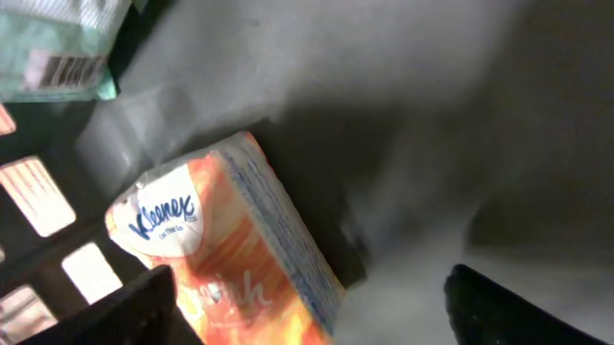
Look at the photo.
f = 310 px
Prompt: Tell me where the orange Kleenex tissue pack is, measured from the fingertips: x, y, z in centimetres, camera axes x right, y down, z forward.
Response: (-2.6, -0.8, -0.2)

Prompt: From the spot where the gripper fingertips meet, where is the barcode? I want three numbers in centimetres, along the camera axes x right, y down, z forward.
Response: (-6.6, -6.2, -0.8)

